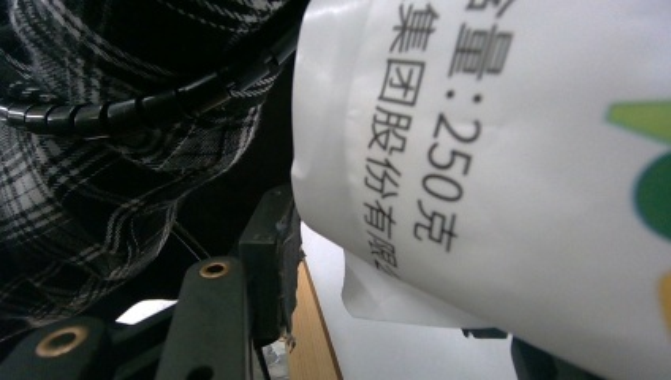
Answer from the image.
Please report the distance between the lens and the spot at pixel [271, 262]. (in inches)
It's roughly 3.1 inches from the lens.
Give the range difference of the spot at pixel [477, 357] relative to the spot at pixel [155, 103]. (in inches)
Just about 2.8 inches.
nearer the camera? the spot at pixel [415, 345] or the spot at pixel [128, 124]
That's the spot at pixel [128, 124].
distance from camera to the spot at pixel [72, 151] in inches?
Depth: 5.3 inches.
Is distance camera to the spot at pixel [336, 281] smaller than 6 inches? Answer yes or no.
no
